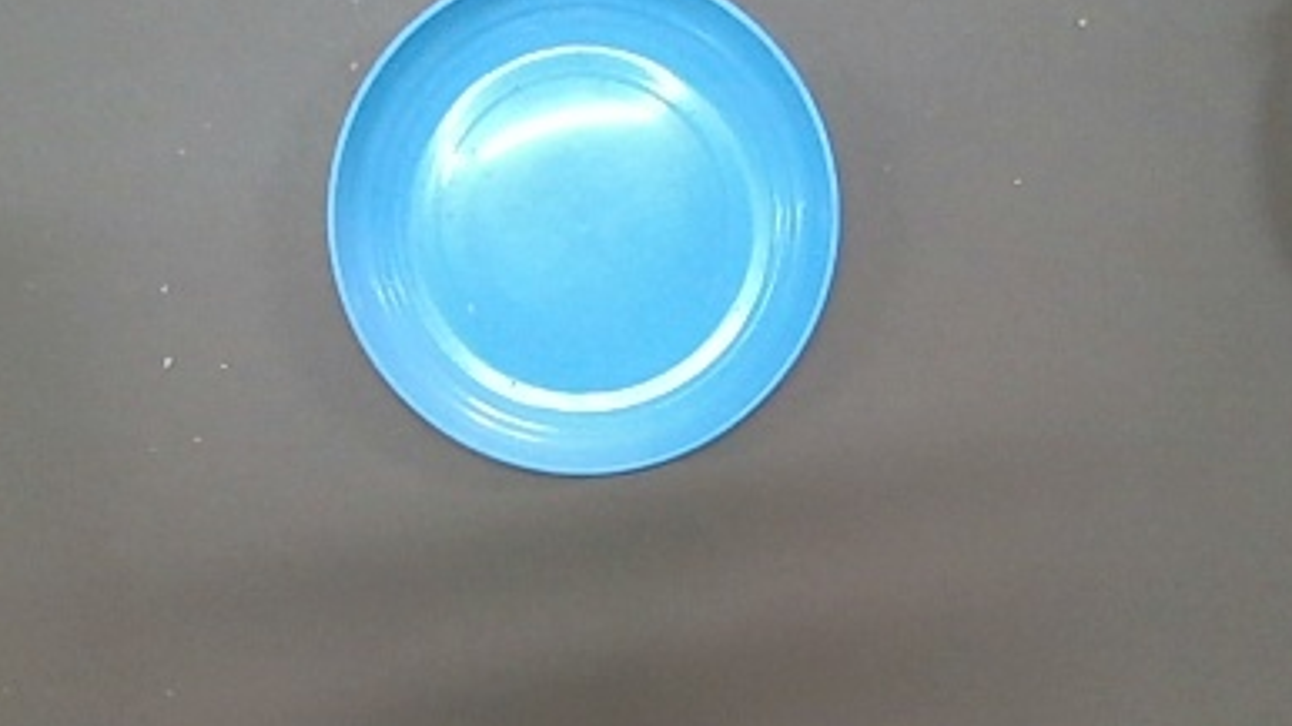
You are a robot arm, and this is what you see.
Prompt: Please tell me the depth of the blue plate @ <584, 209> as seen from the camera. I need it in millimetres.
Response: 517 millimetres

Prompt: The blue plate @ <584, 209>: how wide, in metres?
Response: 0.198 metres

